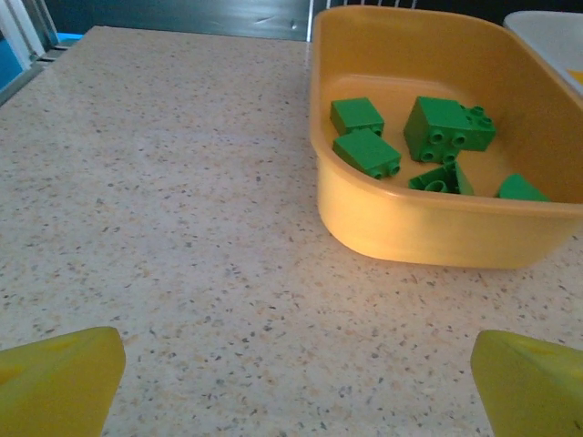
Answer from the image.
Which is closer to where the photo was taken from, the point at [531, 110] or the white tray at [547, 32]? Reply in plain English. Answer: The nearer one is the point at [531, 110].
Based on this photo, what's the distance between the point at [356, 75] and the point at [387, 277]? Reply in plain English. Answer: About 221 millimetres apart.
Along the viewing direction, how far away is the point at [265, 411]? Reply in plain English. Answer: Roughly 150 millimetres.
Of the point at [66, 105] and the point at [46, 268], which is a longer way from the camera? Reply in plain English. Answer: That would be the point at [66, 105].
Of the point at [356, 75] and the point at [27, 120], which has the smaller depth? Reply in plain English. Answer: It looks like the point at [27, 120] is nearer.
